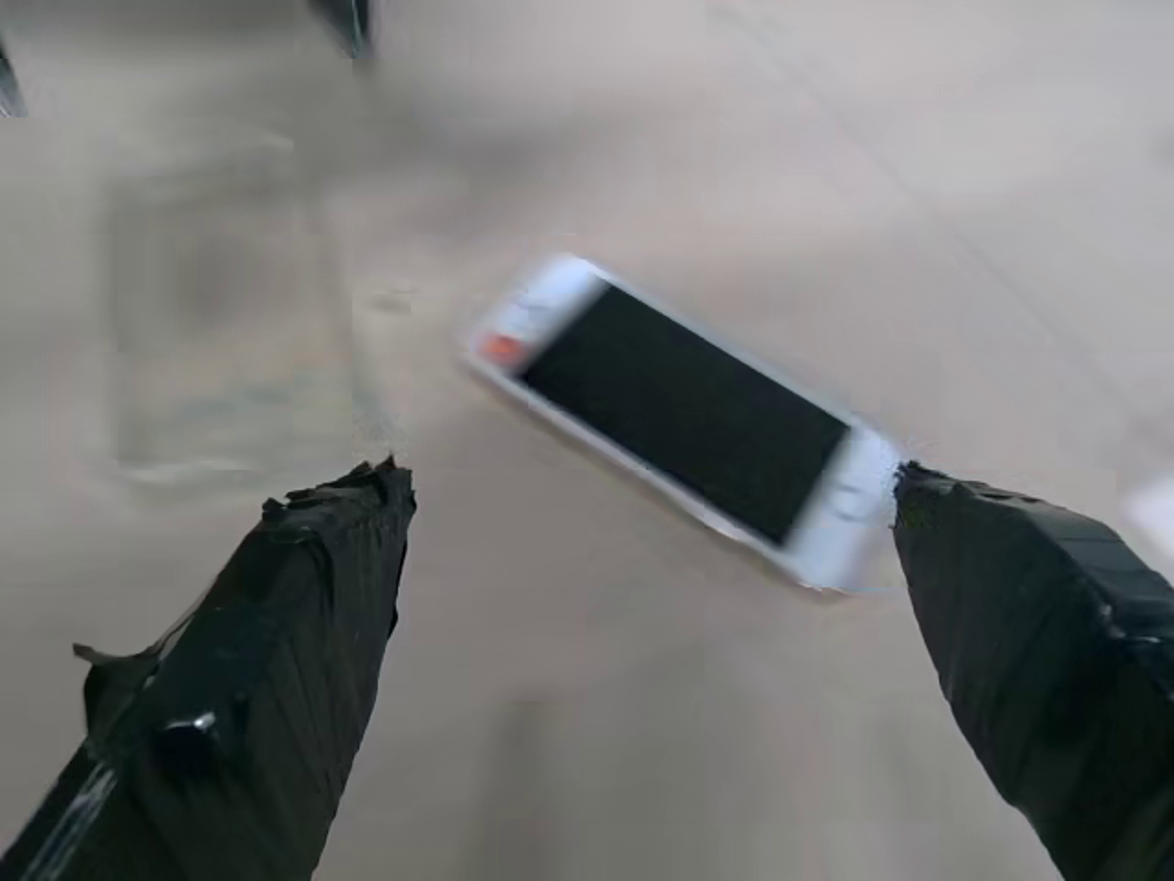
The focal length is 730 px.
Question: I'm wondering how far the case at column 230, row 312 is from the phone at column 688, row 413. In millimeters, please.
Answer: 130 mm

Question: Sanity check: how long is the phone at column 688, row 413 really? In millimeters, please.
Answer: 119 mm

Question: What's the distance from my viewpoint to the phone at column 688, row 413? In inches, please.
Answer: 7.7 in

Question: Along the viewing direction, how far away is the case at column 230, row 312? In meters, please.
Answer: 0.201 m

